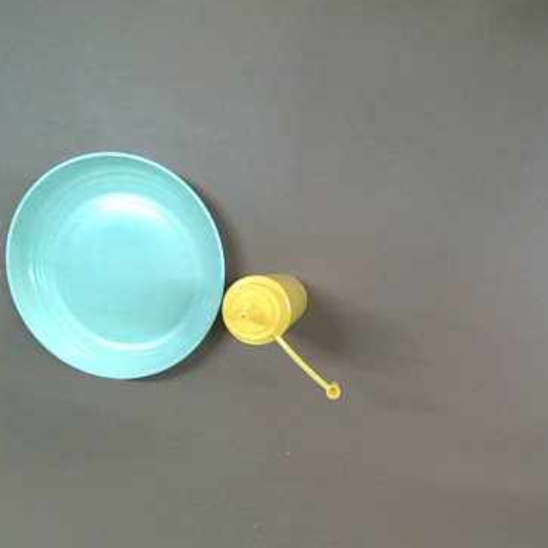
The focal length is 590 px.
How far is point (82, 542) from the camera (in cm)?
59.2
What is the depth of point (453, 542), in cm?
57.3
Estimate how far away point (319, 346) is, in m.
0.549
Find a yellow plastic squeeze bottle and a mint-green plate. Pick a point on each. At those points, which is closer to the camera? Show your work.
Yellow plastic squeeze bottle: pixel (264, 302), depth ≈ 39.3 cm
Mint-green plate: pixel (116, 264), depth ≈ 54.1 cm
Comparison: 39.3 < 54.1
Answer: yellow plastic squeeze bottle
